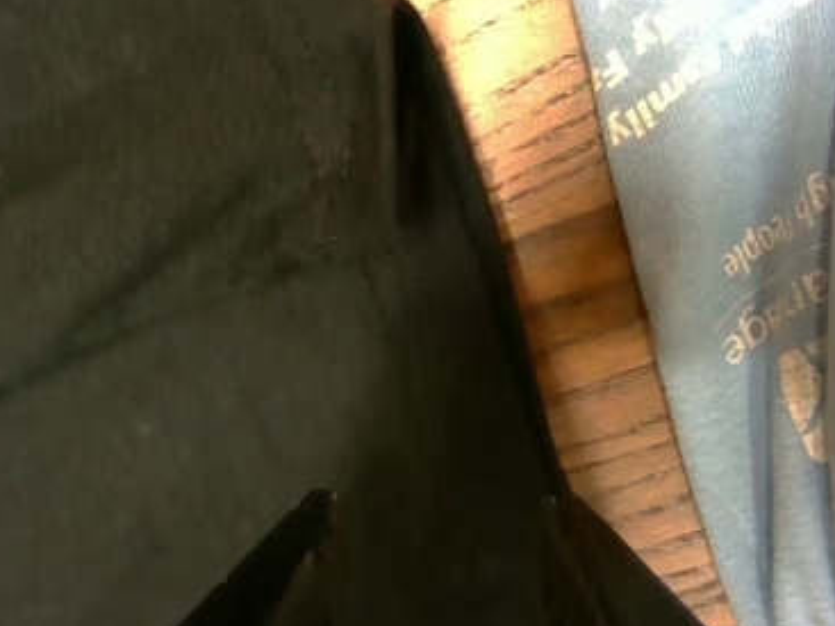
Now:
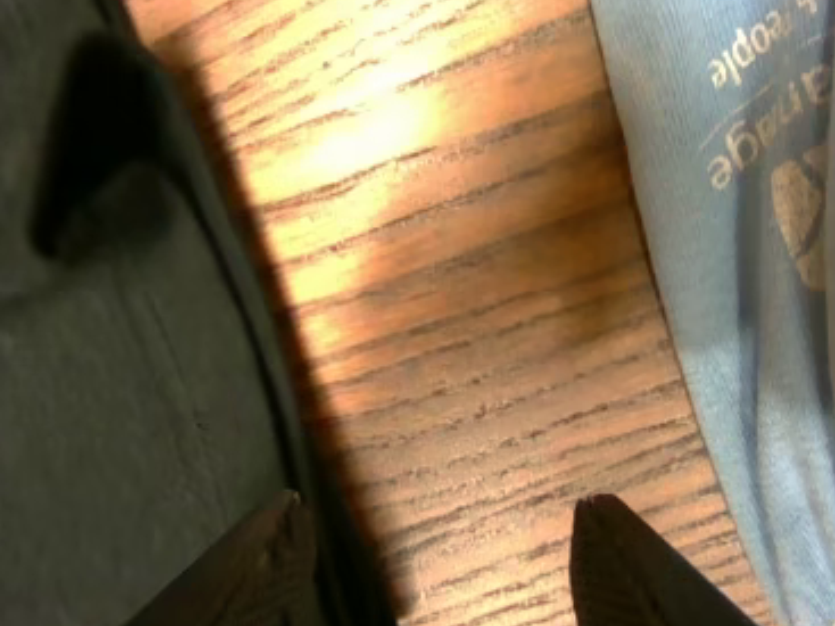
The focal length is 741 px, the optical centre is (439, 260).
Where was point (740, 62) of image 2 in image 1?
[750, 256]
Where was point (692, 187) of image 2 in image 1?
[709, 363]
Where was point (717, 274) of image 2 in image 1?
[733, 439]
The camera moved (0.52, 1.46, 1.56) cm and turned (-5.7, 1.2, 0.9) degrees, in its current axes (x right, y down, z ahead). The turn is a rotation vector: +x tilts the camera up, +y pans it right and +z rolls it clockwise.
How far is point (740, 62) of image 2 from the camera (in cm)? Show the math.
In image 1: (750, 256)
Lens distortion: small
With the camera's turn undone = (750, 256) rotated by (5.7, -1.2, -0.9) degrees = (733, 178)
Parallax in y = 178 - 62 = 116 px
Pixels from centre = 178 - 260 = -82 px
Depth = (focal length × move down - pixels from centre × move ahead) / parallax = (741 × 1.46 - (-82) × 1.56) / 116 = (1081.86 - (-127.92)) / 116 = 1209.78 / 116 = 10.4 cm
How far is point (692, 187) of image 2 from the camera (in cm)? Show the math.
In image 1: (709, 363)
Lens distortion: small
With the camera's turn undone = (709, 363) rotated by (5.7, -1.2, -0.9) degrees = (690, 284)
Parallax in y = 284 - 187 = 97 px
Pixels from centre = 284 - 260 = 24 px
Depth = (focal length × move down - pixels from centre × move ahead) / parallax = (741 × 1.46 - 24 × 1.56) / 97 = (1081.86 - 37.44) / 97 = 1044.42 / 97 = 10.8 cm
